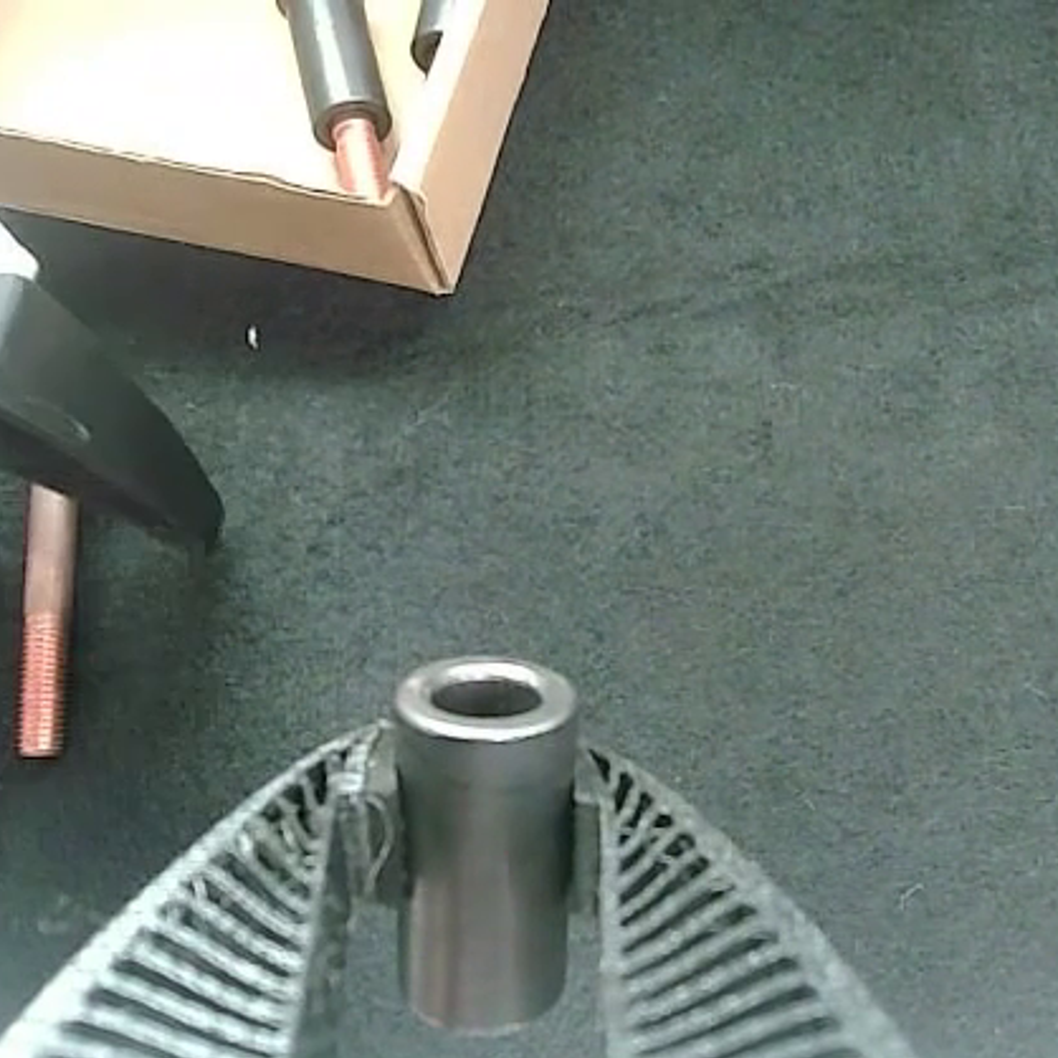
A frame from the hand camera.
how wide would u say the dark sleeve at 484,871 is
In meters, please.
Roughly 0.018 meters.

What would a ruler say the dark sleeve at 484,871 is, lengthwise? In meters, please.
Somewhere around 0.042 meters.

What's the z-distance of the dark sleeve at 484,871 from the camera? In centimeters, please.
Roughly 12.2 centimeters.

